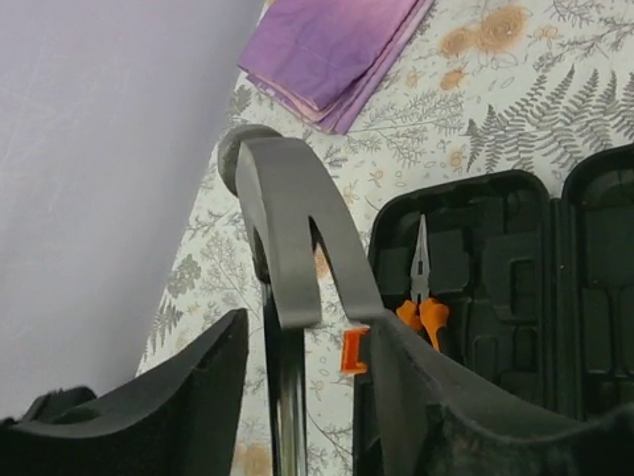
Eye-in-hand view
(1) Say the depth of the surface at column 544, row 341. Answer in mm. Digits only.
Solution: 318
(2) does the surface at column 126, row 292 exceed 1000 millimetres in distance from the camera
(yes/no)
Solution: No.
(3) Say the depth of the surface at column 377, row 179. Answer in mm. Digits only.
Solution: 491
(4) The surface at column 112, row 97 and the surface at column 256, row 3: which of them is farther from the lens?
Solution: surface at column 256, row 3
(5) depth from camera for the surface at column 411, row 307
Answer in mm. Digits only.
Solution: 394
(6) What's the depth of the surface at column 482, row 246 in this frame? Answer in mm. Digits only.
Solution: 385
